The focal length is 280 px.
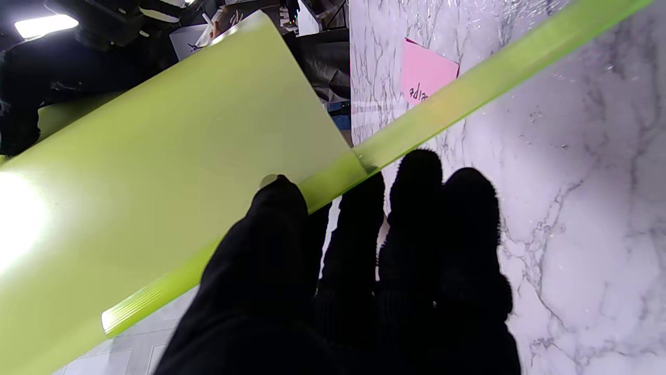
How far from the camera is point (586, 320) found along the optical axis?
0.202 m

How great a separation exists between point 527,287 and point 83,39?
1.305 feet

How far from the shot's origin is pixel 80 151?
0.193 metres

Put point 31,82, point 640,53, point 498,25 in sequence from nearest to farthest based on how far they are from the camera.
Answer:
point 640,53, point 31,82, point 498,25

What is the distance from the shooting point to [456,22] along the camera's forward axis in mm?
297

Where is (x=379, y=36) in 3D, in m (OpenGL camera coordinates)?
(0.099, 0.308, -0.537)

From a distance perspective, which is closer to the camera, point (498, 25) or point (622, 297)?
point (622, 297)

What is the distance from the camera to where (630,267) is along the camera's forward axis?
16.6 cm

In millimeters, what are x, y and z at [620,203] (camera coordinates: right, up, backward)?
(175, -2, -167)

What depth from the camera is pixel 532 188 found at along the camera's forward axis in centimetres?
23.3

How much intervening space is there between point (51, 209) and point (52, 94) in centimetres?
10.0

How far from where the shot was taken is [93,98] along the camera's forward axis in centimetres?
22.9

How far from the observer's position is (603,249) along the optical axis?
18.1cm

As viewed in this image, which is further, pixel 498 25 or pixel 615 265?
pixel 498 25

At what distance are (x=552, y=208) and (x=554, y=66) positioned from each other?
0.337 feet

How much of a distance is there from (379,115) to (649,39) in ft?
1.602

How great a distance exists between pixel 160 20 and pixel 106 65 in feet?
0.179

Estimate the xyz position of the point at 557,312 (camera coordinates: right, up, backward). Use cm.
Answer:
(18.6, -9.1, -22.7)

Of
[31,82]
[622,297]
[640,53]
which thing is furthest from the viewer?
[31,82]

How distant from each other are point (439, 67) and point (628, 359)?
1.032ft

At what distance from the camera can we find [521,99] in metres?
0.229

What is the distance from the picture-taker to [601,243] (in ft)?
0.597

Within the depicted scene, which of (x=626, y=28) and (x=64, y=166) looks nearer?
(x=626, y=28)
